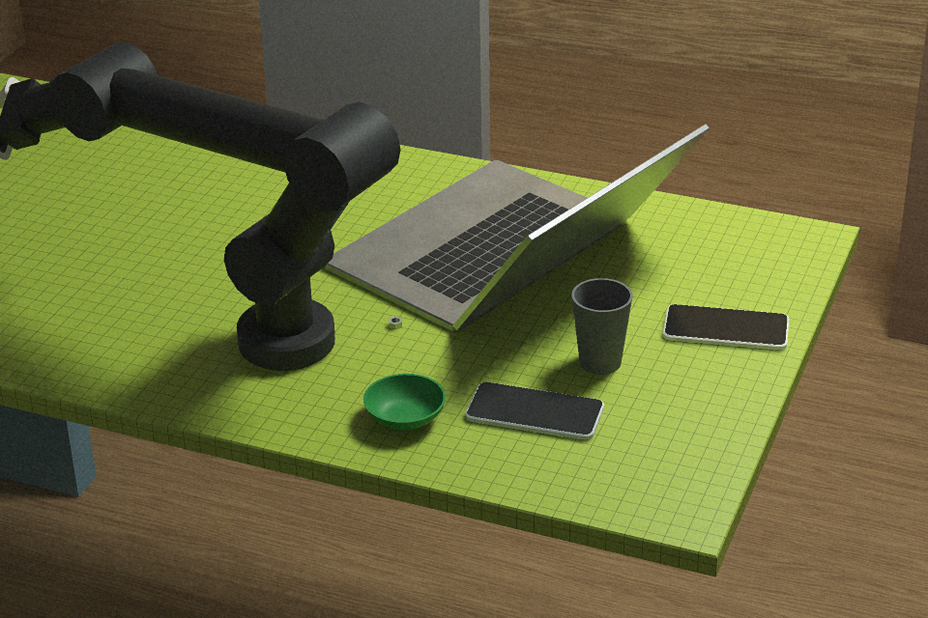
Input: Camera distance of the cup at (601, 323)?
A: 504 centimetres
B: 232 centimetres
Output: B: 232 centimetres
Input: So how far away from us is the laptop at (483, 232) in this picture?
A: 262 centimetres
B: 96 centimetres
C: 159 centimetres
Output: A: 262 centimetres
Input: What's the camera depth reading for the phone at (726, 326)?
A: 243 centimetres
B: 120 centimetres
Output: A: 243 centimetres
